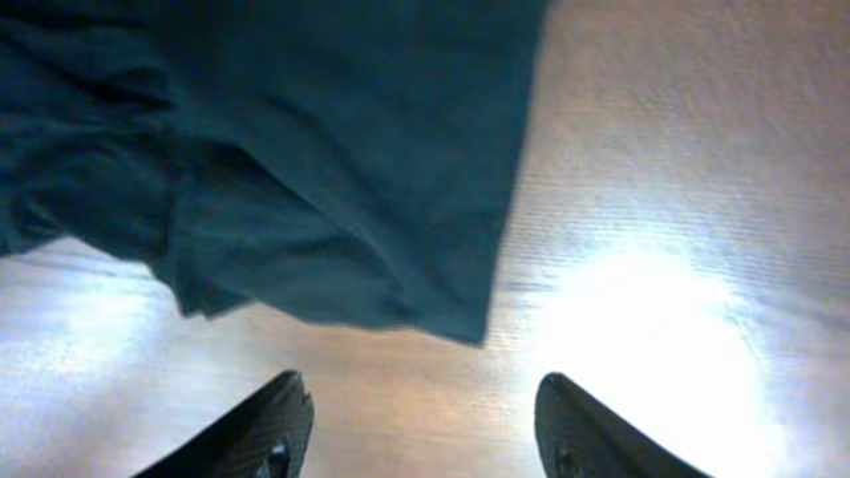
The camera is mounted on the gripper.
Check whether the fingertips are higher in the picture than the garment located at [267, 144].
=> No.
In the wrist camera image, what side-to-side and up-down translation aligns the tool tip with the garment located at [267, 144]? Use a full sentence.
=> To center the garment on the tool axis, the gripper moves 7.4 centimetres left and 2.6 centimetres up.
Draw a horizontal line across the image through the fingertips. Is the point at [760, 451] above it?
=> No.
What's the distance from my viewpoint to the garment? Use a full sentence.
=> The photo places the garment at a depth of 20.5 centimetres.
